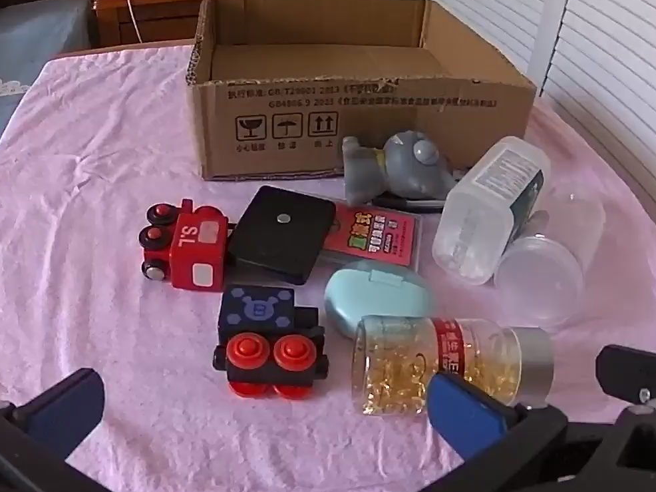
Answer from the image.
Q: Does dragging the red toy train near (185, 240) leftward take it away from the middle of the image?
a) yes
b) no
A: a
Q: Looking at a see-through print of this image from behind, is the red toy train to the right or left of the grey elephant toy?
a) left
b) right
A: b
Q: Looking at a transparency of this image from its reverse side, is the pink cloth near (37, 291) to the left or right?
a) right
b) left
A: a
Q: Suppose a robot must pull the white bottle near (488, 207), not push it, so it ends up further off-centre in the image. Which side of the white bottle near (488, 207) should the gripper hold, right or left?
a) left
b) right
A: b
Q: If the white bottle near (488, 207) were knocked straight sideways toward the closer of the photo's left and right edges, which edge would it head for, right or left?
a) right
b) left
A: a
